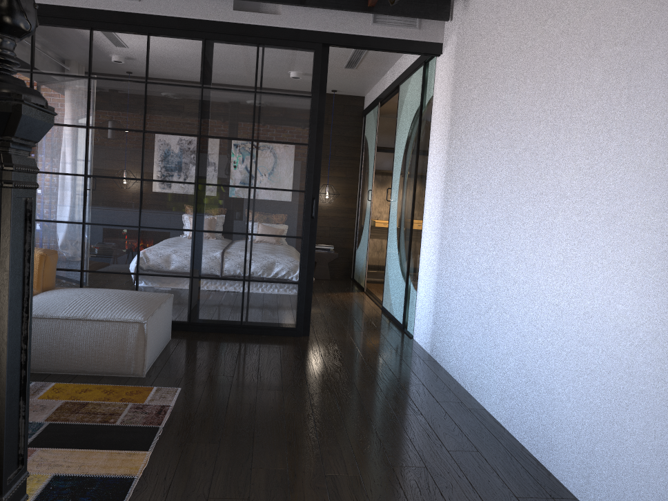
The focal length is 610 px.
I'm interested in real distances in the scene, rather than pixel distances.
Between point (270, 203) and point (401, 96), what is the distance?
224 cm

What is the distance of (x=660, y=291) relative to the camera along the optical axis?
6.68 ft

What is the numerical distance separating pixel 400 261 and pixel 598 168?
3.51 metres

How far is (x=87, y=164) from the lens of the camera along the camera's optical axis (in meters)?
4.75

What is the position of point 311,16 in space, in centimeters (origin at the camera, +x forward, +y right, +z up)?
(480, -18, 184)

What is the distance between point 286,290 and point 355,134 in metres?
4.70

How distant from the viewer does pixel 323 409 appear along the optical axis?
3.30 metres

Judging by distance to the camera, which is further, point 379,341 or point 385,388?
point 379,341

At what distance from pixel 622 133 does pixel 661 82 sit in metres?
0.25

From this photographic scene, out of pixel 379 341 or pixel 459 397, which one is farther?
pixel 379 341

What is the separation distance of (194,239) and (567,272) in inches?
121

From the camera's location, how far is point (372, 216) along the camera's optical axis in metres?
9.26

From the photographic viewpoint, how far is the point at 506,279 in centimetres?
332

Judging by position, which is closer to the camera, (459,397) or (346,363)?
(459,397)

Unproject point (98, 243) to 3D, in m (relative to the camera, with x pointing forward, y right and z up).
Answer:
(4.81, -1.86, 0.05)

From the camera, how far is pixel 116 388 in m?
3.37

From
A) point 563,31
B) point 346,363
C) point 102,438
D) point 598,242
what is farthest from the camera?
point 346,363

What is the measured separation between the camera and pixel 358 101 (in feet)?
29.9

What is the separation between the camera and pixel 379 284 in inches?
346

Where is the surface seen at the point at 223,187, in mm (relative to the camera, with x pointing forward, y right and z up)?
(4872, -883, 504)

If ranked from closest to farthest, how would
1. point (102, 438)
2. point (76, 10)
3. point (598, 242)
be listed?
point (598, 242)
point (102, 438)
point (76, 10)

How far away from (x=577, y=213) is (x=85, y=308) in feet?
9.18

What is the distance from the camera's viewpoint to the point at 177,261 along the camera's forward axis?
488cm
